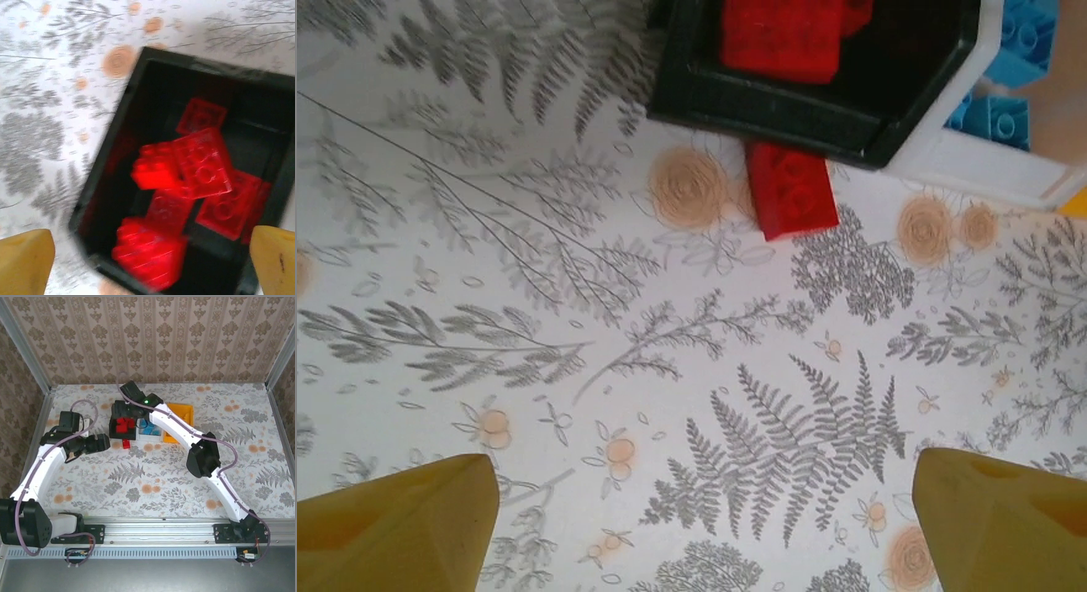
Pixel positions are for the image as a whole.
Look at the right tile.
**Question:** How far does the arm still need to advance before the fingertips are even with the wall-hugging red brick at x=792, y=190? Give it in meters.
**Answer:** 0.159

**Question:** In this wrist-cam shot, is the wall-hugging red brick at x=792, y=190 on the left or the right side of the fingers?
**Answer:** right

